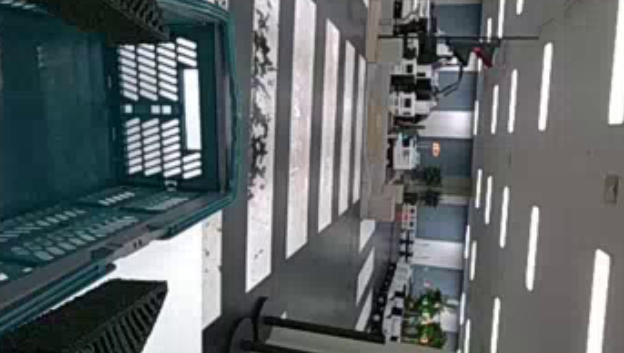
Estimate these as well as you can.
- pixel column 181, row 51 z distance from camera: 42.4 cm.
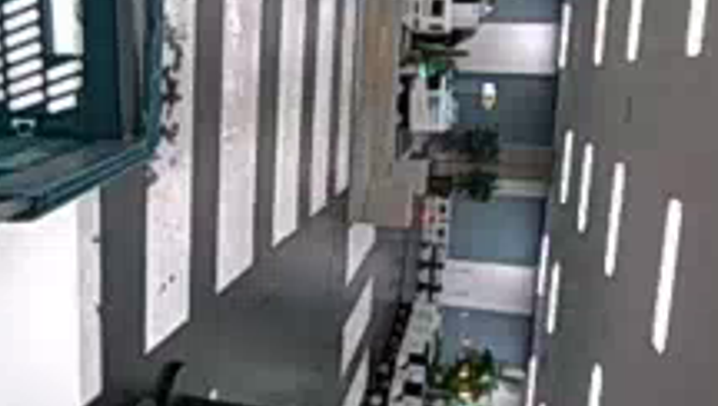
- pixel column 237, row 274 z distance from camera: 356.1 cm.
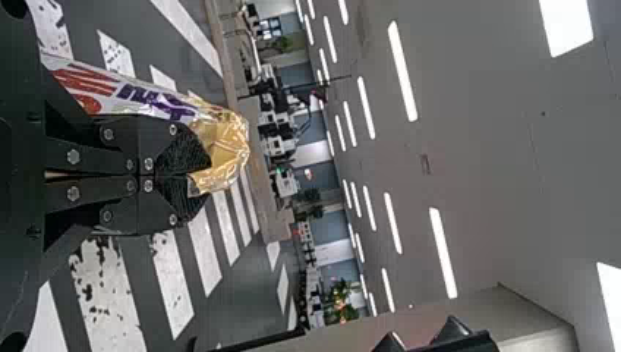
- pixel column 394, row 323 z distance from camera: 270.5 cm.
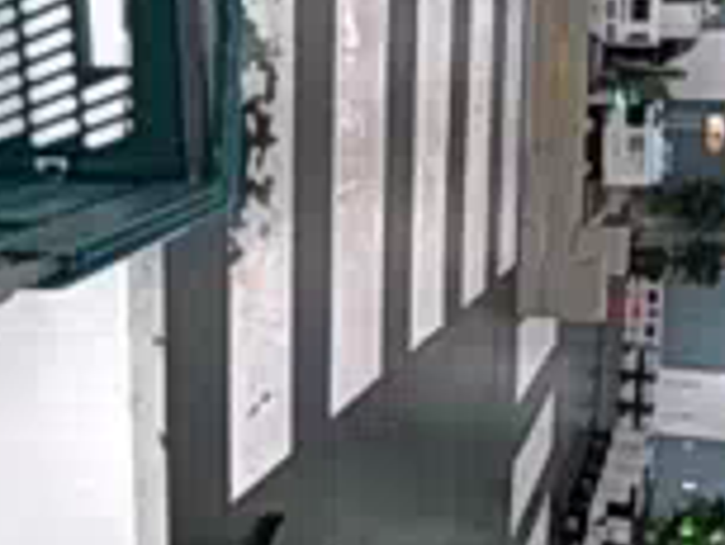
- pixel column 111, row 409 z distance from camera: 63.8 cm.
